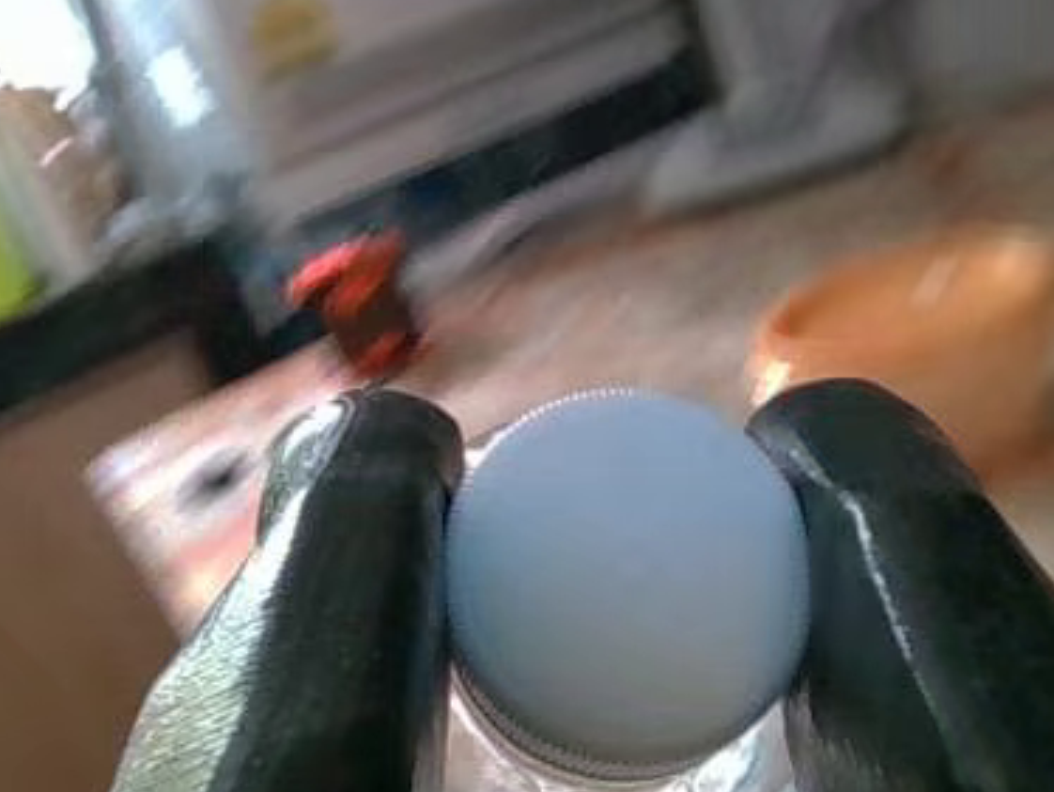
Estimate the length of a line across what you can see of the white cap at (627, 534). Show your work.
True size ≈ 2.9 cm
Edges: (627, 393), (627, 773)
Size in pixels = 773 - 393 = 380 px
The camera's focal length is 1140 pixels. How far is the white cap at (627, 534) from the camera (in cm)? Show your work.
Distance from the camera = focal length × true size / size in pixels = 1140 × 2.9 / 380 = 8.7 cm
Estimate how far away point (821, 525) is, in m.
0.084
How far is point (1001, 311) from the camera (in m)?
0.425
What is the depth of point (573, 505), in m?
0.086
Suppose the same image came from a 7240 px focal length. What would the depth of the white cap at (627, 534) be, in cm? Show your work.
Distance from the camera = focal length × true size / size in pixels = 7240 × 2.9 / 380 = 55.3 cm
